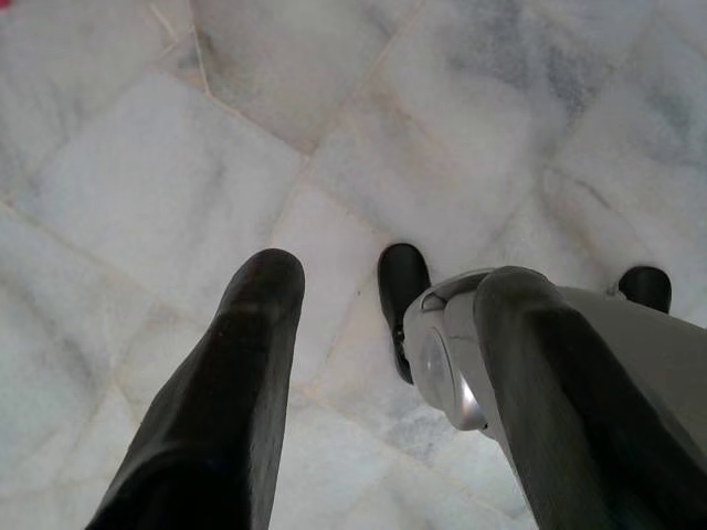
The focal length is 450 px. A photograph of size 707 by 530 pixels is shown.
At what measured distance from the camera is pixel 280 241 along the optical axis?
636mm

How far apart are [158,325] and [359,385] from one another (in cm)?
30.5

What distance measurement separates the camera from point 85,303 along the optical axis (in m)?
0.661

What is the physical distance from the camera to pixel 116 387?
66.8 centimetres

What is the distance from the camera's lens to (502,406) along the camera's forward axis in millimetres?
90

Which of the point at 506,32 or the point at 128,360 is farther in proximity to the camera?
the point at 128,360

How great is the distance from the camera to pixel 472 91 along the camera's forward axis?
611mm

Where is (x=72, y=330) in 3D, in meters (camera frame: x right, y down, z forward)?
(-0.417, 0.097, 0.666)

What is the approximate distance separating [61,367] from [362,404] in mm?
453

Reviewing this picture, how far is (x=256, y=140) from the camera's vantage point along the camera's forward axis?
62.8 cm

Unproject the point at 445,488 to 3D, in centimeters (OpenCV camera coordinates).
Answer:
(13.3, 32.4, 65.0)

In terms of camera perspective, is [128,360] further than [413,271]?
Yes

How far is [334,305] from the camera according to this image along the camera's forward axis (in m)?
0.638

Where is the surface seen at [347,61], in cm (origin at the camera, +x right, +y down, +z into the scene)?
(-0.9, -28.0, 61.4)

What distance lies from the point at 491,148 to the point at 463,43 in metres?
0.146

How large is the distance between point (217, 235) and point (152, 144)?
15.9 centimetres

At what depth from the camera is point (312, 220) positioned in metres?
0.632

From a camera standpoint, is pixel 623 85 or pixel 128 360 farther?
pixel 128 360

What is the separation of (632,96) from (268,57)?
1.635 feet

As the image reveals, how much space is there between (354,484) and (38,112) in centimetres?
70.7

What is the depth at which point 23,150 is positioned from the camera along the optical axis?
65.1 cm
